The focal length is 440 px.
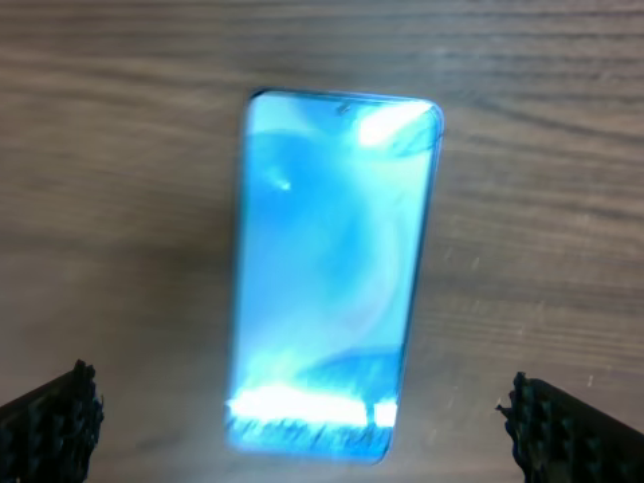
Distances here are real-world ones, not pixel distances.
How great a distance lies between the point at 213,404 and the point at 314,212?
0.338 ft

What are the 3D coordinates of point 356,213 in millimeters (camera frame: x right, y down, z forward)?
(13, -11, 171)

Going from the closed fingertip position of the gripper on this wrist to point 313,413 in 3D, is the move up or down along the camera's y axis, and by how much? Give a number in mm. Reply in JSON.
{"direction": "down", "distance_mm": 42}

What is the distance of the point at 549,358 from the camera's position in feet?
0.647

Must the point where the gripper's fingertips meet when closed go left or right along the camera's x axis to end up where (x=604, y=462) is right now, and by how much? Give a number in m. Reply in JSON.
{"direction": "right", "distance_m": 0.048}

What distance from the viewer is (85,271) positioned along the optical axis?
0.186 meters

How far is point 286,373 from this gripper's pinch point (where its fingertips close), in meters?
0.095

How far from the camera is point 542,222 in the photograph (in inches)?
7.23

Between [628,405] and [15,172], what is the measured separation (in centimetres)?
28.9

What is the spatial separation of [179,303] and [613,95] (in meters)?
0.197

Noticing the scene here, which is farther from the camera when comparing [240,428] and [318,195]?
[240,428]

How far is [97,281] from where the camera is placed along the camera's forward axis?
7.34 inches

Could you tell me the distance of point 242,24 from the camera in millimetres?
166

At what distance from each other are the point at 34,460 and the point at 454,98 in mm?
171

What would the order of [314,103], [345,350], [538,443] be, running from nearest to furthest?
[538,443], [314,103], [345,350]

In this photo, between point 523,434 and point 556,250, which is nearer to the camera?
point 523,434

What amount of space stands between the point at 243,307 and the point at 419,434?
0.337 feet

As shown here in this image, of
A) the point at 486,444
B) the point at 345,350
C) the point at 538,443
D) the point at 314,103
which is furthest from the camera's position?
the point at 486,444

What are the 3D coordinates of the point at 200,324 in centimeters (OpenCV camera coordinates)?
(-5.4, 3.7, 19.1)

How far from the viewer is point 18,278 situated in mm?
186

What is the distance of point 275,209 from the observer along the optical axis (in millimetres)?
172

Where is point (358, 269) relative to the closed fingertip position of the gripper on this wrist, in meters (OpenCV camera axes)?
(0.019, -0.023, 0.081)

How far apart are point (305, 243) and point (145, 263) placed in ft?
0.232

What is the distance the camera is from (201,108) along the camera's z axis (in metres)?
0.172

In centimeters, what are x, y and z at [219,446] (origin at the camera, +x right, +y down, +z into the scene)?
(-4.9, 9.7, 20.5)

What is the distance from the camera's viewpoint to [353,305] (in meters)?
0.180
